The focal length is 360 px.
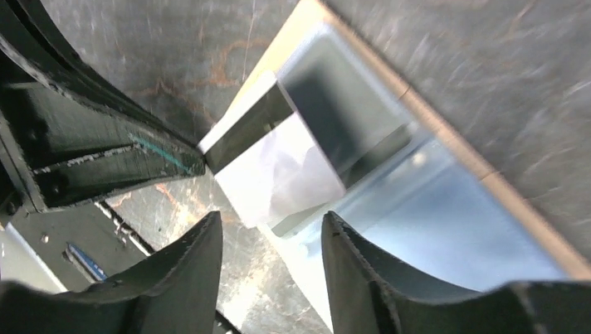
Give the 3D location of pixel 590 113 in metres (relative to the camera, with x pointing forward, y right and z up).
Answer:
(0.121, 0.095, 0.017)

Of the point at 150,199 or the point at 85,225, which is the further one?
the point at 85,225

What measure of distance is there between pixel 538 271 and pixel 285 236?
10.6 cm

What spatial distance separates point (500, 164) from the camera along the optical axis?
13.6cm

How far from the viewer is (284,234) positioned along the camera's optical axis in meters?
0.180

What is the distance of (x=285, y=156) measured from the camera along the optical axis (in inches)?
6.39

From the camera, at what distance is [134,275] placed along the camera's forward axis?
0.261ft

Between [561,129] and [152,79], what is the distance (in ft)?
0.659

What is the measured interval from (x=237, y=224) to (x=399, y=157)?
0.099 meters

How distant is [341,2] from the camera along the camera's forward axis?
15.1 centimetres

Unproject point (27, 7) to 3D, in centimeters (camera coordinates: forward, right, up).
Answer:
(15.1, -11.7, 7.0)

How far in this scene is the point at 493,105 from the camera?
0.437 ft

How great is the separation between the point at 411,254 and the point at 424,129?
2.13 inches

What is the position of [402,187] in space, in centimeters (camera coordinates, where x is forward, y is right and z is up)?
(15.5, 4.5, -0.9)

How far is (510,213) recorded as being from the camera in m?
0.137

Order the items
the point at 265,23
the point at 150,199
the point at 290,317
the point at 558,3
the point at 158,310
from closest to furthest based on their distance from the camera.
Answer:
the point at 158,310
the point at 558,3
the point at 265,23
the point at 290,317
the point at 150,199

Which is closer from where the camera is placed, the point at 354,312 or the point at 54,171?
the point at 354,312

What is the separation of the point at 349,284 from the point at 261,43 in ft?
0.406

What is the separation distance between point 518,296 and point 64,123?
173mm

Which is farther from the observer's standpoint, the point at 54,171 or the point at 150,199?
the point at 150,199

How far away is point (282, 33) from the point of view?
0.167 m

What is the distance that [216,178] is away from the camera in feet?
0.622

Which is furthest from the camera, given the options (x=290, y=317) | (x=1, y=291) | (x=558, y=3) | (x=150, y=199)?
(x=150, y=199)
